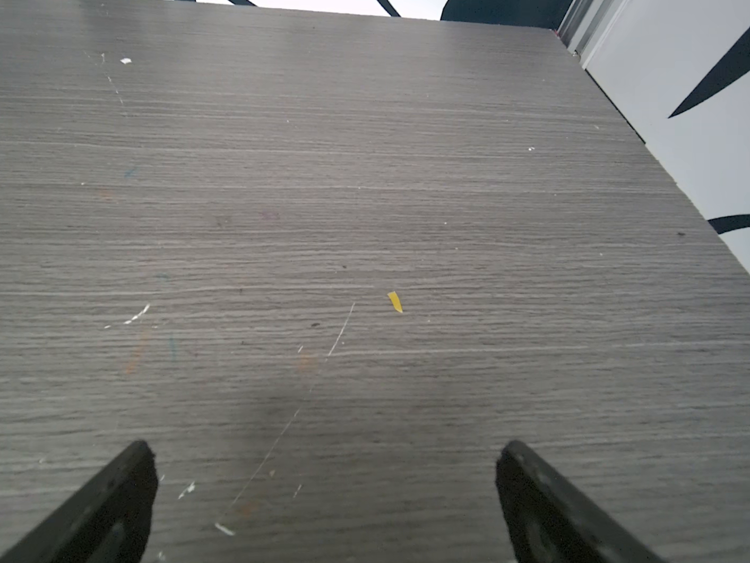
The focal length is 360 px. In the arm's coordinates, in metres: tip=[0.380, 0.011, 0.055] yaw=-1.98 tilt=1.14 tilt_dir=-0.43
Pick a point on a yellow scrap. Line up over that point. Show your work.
Yellow scrap: pixel (395, 300)
Spot straight below the gripper: (320, 486)
Offset right in the image ≈ 0.036 m
Offset up in the image ≈ 0.075 m
Image right, in the arm's axes = (cos(yaw), sin(yaw)) = (cos(-1.98), sin(-1.98)) = (-0.398, -0.917)
Image up, in the arm's axes = (-sin(yaw), cos(yaw)) = (0.917, -0.398)
Move = offset right × image right + offset up × image up = 0.036 × (-0.398, -0.917) + 0.075 × (0.917, -0.398) = (0.054, -0.063) m
Goal = tip + move = (0.380, 0.011) + (0.054, -0.063) = (0.434, -0.052) m
Distance to move = √(0.054² + (-0.063)²) = 0.083 m
Lined up already (within 0.02 m)? 0.083 ≥ 0.02, so no
